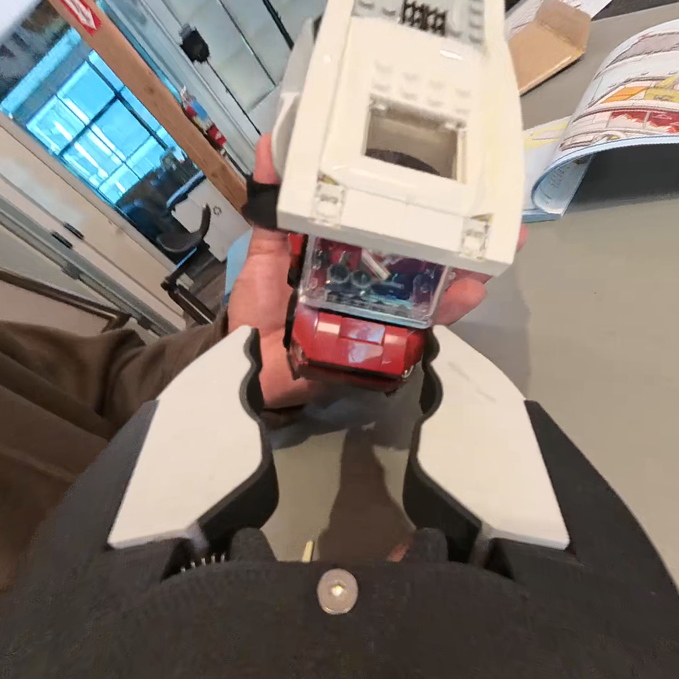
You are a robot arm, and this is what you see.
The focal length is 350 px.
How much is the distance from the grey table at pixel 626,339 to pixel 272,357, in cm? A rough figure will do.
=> about 18 centimeters
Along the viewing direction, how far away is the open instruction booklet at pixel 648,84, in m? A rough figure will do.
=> about 0.21 meters
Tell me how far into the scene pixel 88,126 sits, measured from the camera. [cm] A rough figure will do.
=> about 447 centimeters
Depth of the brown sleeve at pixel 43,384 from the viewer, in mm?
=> about 253 millimeters
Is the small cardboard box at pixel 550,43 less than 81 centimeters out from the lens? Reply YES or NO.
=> YES
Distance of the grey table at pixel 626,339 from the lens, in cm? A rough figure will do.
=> about 17 centimeters
